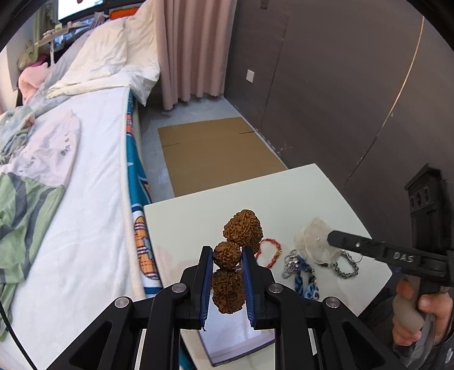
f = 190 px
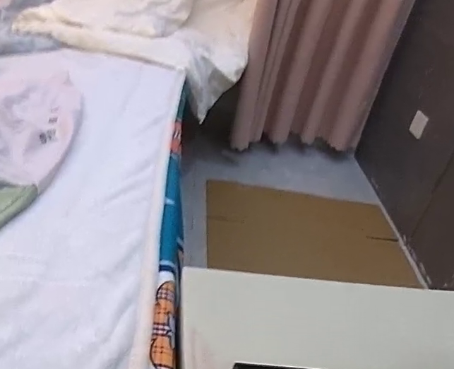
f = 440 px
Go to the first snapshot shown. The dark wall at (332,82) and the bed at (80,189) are one hundred centimetres apart.
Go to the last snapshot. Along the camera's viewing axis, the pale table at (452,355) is forty-one centimetres out.
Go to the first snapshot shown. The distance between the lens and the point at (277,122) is one hundred fourteen centimetres.
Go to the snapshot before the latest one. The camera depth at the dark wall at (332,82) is sixty-eight centimetres.
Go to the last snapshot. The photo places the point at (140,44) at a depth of one hundred eighteen centimetres.
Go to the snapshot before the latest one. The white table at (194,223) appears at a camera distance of thirty-three centimetres.
